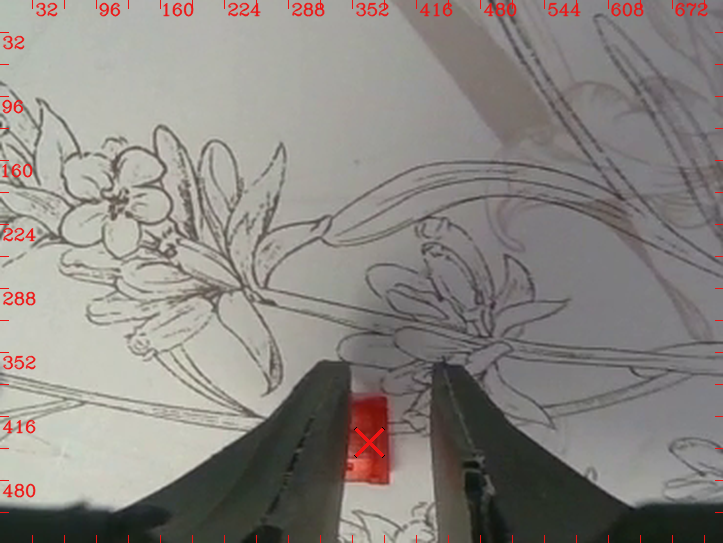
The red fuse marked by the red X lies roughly 2cm from the fingertips.
